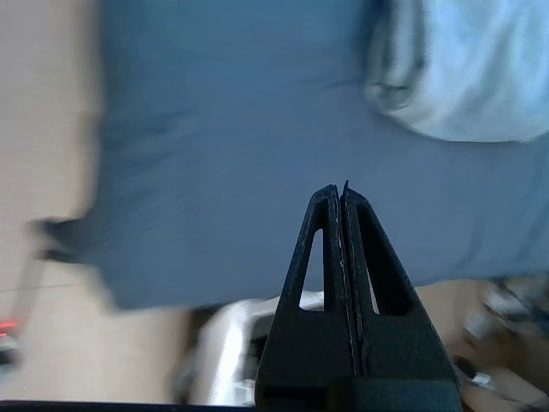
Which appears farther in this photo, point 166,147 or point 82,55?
point 82,55

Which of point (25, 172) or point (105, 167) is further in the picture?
point (25, 172)

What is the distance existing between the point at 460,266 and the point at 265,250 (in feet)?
0.920

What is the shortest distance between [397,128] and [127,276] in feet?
1.046

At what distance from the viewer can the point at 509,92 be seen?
1.222 ft

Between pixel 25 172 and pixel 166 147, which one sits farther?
pixel 25 172

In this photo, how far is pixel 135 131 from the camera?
1.109 feet

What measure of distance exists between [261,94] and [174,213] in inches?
5.51

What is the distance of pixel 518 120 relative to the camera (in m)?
0.395

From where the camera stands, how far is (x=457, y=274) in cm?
50.0

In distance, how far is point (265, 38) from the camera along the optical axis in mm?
351

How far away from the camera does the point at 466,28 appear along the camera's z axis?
1.120ft

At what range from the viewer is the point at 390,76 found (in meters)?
0.386

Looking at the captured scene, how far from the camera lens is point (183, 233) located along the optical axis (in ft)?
1.206

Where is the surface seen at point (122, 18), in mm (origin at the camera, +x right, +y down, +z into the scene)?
(-124, -155, 319)

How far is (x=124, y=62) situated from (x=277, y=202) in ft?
0.608

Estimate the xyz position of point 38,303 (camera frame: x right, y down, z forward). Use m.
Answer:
(-0.529, 0.221, 0.877)

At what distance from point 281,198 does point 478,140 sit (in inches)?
9.83

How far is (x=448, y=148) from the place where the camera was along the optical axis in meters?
0.434

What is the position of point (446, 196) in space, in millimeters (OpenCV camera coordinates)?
(217, -12, 451)

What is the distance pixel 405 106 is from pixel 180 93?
0.724 feet
